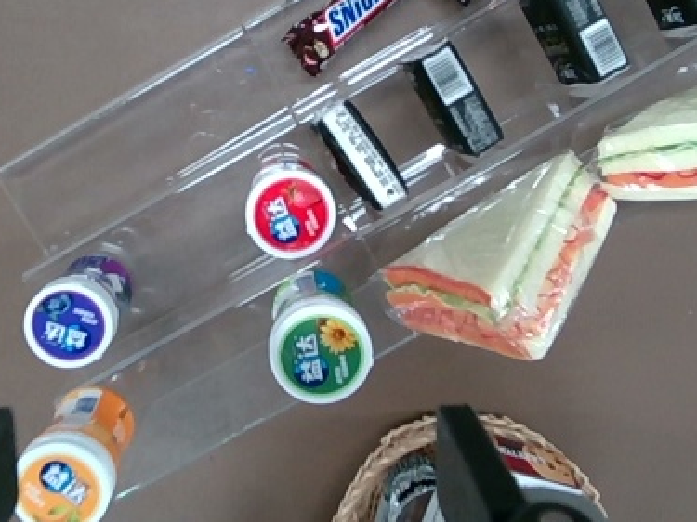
Query: Pushing the orange bottle @ column 69, row 469 rightward: does that bring it nearer the image centre?
1) yes
2) no
Result: 1
Query: Splitting the photo down the middle, which half would be wrong to throw away if the orange bottle @ column 69, row 469 is needed, right or left?
1) left
2) right
Result: 1
